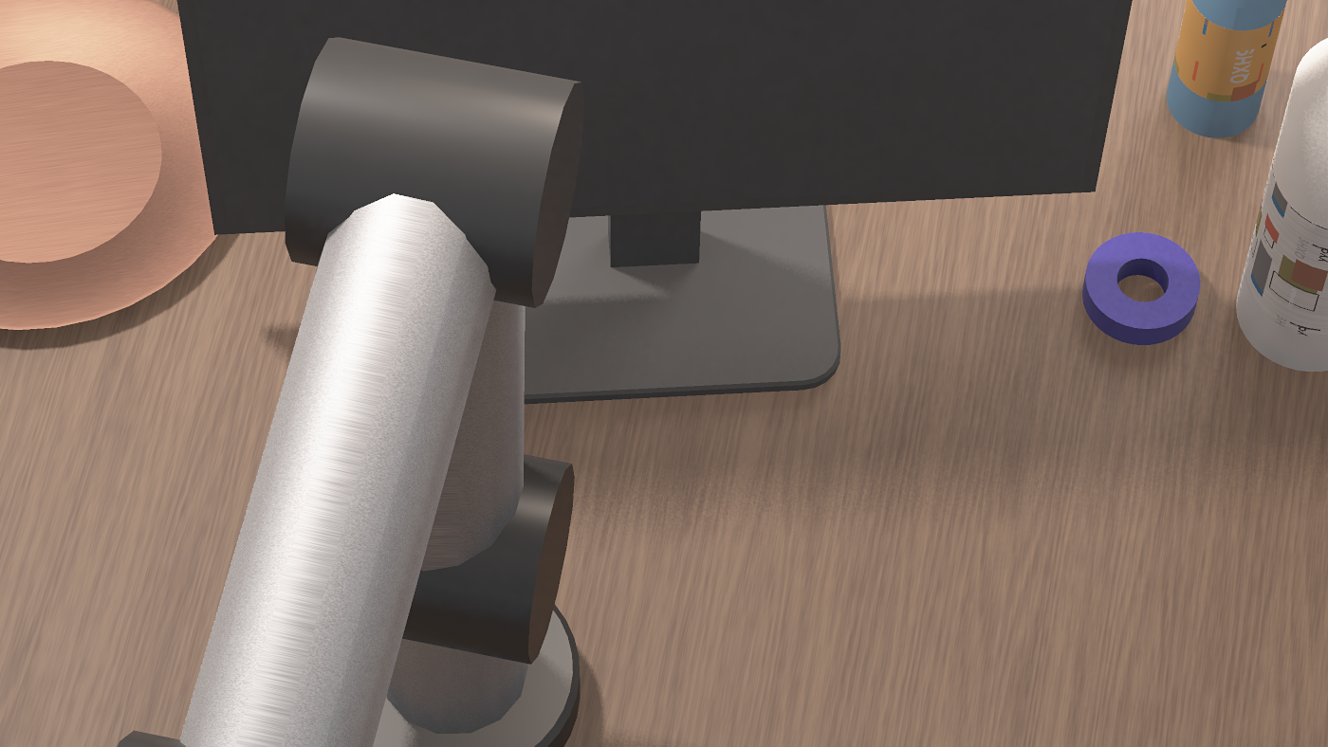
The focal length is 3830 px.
the monitor located at (x=700, y=151) z distance from camera (m)	2.25
the spot at pixel (x=613, y=649) distance to camera (m)	2.25
distance between the spot at pixel (x=247, y=74) and the monitor located at (x=700, y=151) (m)	0.28
camera range to the spot at pixel (x=1253, y=329) (m)	2.35
measured depth of the spot at pixel (x=734, y=163) (m)	2.27
the spot at pixel (x=344, y=568) → the spot at pixel (x=734, y=163) length (m)	0.63
